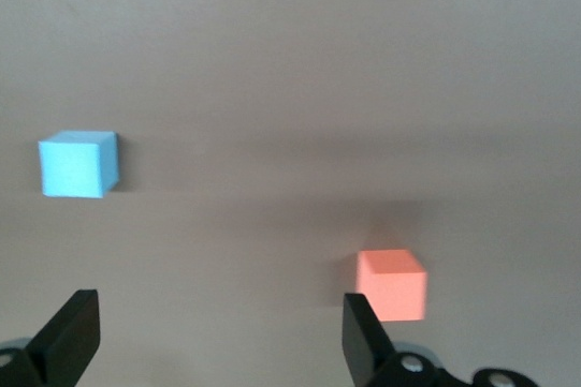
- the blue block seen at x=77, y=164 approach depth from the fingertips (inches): 11
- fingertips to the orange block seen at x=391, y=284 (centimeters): 37
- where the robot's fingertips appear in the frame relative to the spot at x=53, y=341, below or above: above
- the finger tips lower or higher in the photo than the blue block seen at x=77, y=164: lower
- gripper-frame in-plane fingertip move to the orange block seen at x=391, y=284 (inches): 7 to the right and 5 down
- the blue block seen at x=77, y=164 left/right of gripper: left
